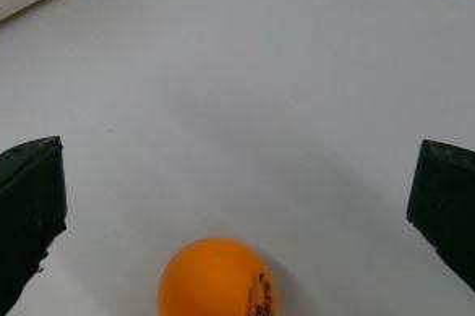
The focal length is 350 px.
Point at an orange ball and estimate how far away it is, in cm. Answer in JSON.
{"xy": [216, 279], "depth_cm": 10.9}
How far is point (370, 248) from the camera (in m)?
0.14
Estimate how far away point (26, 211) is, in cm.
6.3
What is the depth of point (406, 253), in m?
0.14
